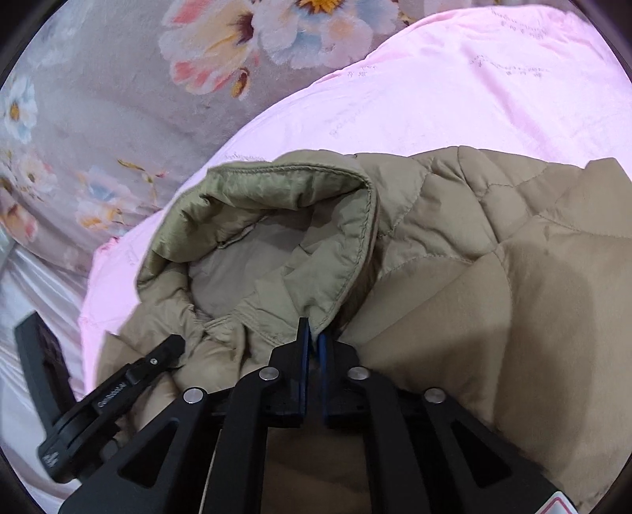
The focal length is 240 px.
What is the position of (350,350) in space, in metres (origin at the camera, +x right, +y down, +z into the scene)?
(0.013, 0.033, 0.089)

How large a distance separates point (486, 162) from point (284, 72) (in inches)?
13.94

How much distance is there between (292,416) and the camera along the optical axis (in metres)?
0.062

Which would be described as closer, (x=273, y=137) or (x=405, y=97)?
(x=405, y=97)

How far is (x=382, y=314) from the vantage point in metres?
0.094

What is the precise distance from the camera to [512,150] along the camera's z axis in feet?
0.342

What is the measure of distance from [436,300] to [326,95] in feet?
0.945

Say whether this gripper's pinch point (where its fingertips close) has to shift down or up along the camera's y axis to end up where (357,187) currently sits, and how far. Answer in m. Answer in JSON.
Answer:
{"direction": "up", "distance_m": 0.072}

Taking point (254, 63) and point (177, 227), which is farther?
point (254, 63)

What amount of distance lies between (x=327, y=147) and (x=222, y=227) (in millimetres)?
116

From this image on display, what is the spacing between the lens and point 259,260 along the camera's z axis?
167 millimetres

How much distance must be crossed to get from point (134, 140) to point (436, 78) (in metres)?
0.485

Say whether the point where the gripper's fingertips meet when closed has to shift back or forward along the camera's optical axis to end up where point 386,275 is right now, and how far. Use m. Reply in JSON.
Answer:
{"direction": "back", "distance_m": 0.026}

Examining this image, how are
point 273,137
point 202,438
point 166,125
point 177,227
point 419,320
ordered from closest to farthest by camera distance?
point 202,438 → point 419,320 → point 177,227 → point 273,137 → point 166,125

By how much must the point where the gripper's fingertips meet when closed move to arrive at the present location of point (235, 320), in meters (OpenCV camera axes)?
(-0.053, -0.002, 0.015)

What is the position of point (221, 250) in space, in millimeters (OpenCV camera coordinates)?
(-86, -13, 205)

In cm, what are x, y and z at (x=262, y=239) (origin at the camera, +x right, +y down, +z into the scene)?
(-4.1, -1.9, 17.7)

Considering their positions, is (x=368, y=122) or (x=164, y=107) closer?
(x=368, y=122)

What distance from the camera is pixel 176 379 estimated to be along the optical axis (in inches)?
5.45

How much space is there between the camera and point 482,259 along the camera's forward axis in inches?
2.93

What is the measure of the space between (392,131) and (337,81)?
178mm

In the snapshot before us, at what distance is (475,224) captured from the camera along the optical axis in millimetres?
81

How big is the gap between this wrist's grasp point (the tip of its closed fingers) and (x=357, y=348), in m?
0.040

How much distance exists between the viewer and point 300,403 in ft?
0.218

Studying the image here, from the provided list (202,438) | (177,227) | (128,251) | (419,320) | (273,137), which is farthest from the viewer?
(128,251)

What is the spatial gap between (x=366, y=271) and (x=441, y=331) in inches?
1.67

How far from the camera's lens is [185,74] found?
0.813 feet
